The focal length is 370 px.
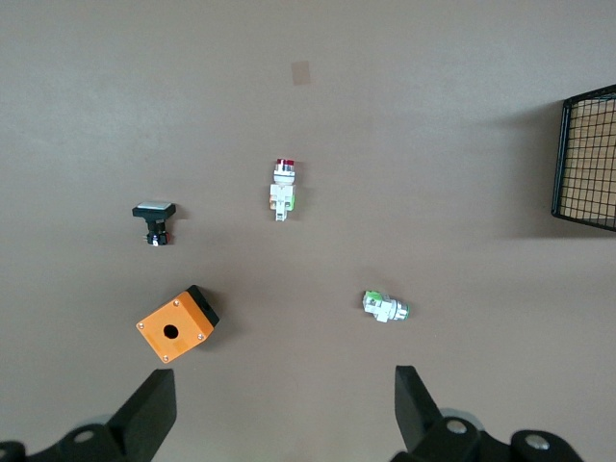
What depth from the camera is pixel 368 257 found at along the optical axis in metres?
0.548

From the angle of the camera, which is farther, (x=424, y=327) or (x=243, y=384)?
(x=243, y=384)

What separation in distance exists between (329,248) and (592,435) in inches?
20.05

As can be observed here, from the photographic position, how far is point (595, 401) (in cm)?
57.0

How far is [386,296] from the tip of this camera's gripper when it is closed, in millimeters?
403

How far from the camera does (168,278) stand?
574 millimetres

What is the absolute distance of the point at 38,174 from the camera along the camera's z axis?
0.554 m

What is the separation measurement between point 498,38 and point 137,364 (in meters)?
0.716

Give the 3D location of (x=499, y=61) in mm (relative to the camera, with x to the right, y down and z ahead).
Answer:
(246, -228, 484)

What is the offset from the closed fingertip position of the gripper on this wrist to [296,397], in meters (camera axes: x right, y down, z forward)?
(-0.012, 0.200, 0.438)

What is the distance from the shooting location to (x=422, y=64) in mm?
491

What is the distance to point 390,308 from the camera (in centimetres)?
52.5

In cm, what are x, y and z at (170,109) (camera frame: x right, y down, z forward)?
(-19.7, -17.7, 52.3)

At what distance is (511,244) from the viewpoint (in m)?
0.530

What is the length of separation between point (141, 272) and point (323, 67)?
1.331ft

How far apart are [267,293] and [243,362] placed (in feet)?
0.412

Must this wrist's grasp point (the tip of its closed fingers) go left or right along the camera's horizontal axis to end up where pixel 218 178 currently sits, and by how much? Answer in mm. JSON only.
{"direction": "left", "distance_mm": 122}

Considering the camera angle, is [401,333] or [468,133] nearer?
[468,133]

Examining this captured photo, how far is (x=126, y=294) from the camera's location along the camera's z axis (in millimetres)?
584

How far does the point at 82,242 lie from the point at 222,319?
0.247 metres

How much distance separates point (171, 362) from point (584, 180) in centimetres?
66.7

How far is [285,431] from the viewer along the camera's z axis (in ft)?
2.026

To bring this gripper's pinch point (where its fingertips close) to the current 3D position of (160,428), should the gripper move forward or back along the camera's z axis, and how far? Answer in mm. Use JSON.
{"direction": "back", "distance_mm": 28}

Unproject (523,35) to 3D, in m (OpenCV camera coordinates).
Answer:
(0.273, -0.258, 0.476)

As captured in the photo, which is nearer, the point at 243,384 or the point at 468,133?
the point at 468,133
